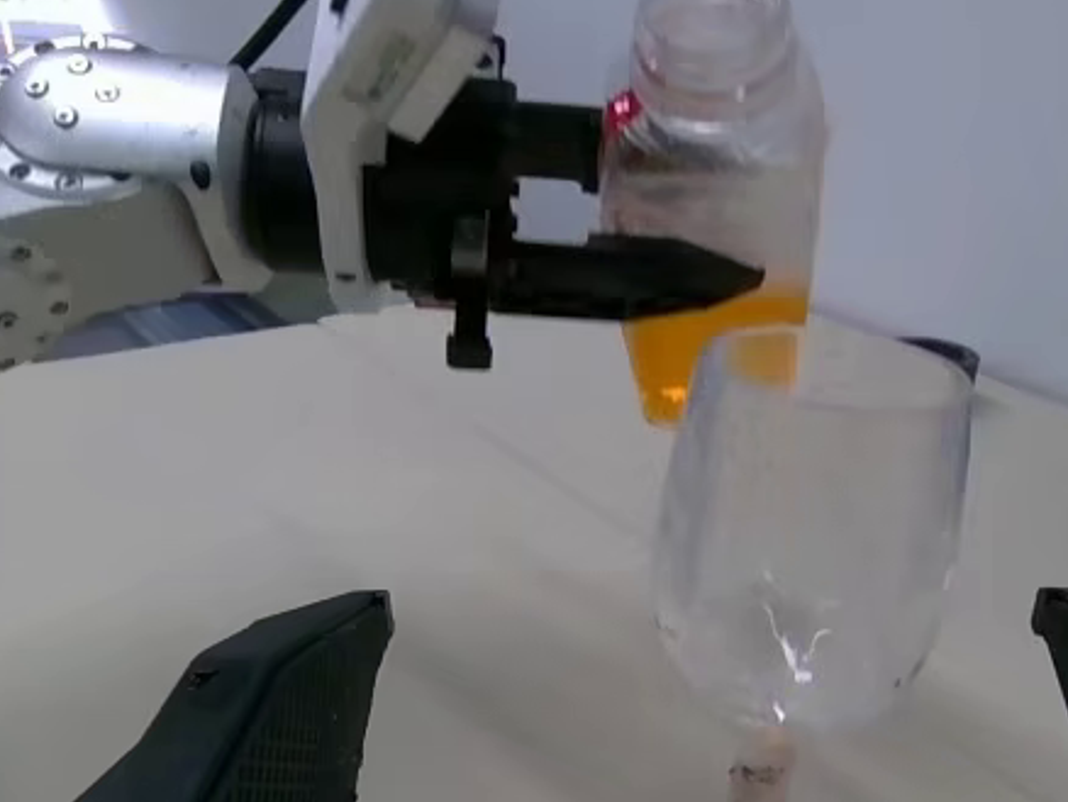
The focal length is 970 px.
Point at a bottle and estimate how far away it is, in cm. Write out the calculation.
Location: (713, 130)
Edges: (603, 186), (818, 198)
Span in pixels = sqrt((818 - 603)^2 + (198 - 186)^2) = 215 px
Physical span: about 6.1 cm
Depth = focal length * physical span / span in pixels = 970 * 6.1 / 215 = 27.5 cm
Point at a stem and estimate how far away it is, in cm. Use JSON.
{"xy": [761, 769], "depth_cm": 23.7}
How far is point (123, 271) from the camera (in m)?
0.261
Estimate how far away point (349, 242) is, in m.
0.259
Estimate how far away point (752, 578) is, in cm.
20.3
